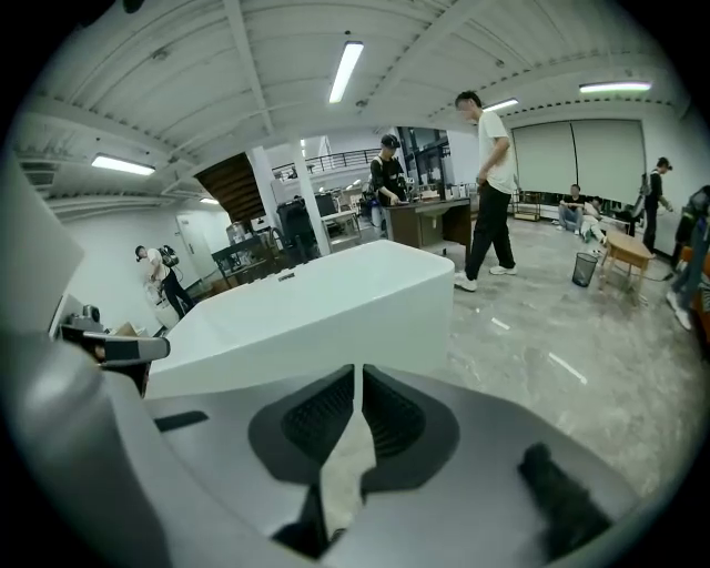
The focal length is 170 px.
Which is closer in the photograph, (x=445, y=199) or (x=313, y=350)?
(x=313, y=350)

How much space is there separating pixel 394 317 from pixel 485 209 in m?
1.280

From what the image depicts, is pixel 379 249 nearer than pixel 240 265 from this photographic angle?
Yes

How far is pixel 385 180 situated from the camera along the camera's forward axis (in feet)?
5.864

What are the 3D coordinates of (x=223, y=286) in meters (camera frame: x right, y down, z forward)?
(-2.912, 0.055, 3.069)

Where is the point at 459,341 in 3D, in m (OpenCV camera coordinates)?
(0.632, 0.354, 0.922)

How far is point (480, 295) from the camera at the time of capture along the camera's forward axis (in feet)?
4.067

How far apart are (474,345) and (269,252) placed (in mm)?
3493

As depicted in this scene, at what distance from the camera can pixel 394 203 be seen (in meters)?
1.724

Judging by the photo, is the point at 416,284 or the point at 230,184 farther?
the point at 230,184

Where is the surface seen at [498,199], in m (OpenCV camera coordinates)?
(1.111, -0.674, 1.013)

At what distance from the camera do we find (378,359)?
630 mm

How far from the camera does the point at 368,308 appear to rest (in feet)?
1.709

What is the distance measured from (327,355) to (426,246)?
1875 millimetres

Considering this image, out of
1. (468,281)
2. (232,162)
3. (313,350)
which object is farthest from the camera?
(232,162)

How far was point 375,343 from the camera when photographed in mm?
587

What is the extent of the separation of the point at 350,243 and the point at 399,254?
2.966 metres

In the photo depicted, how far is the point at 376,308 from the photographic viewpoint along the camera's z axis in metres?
0.530

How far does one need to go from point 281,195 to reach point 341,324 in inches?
206.89

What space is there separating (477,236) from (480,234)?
0.036 meters

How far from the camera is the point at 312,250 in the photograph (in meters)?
3.479

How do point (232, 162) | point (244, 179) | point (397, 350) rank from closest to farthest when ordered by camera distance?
point (397, 350) → point (232, 162) → point (244, 179)

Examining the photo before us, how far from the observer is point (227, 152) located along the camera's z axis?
2.306 metres
